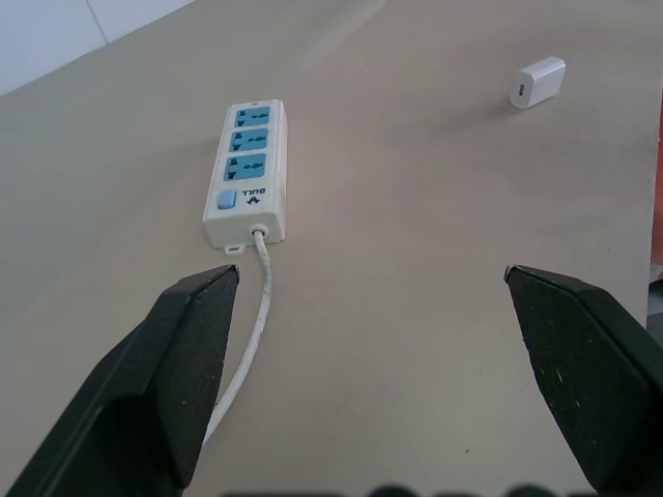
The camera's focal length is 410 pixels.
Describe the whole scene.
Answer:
A white power strip with blue socket panels lies on a plain beige surface, with its white cord running toward the bottom of the view. A small white block that looks like a USB charger sits off to the upper right. Two dark gripper fingers reach in from the lower corners.
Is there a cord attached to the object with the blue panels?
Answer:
Yes, there is.
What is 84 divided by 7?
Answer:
12
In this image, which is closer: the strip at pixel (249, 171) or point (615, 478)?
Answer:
point (615, 478)
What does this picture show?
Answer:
It shows a gripper's view of a white power strip and a small white charger-like block on a beige surface.
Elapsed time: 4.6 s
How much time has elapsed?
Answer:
The elapsed time is 4.6 seconds.
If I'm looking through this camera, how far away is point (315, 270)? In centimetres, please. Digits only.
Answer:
29.1
